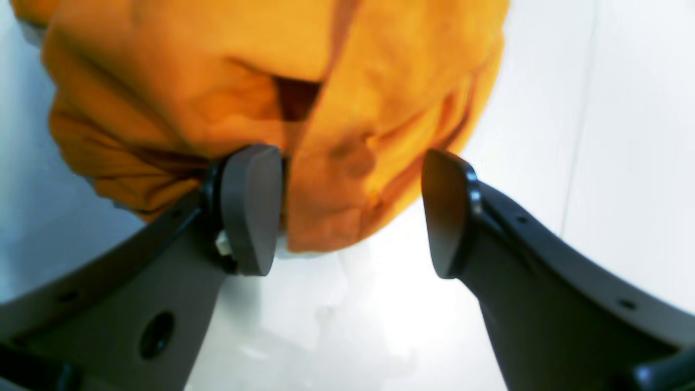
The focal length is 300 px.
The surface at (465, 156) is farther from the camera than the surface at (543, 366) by 5.0 inches.
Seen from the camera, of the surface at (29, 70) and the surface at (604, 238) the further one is the surface at (604, 238).
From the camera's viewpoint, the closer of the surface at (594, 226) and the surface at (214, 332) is the surface at (214, 332).
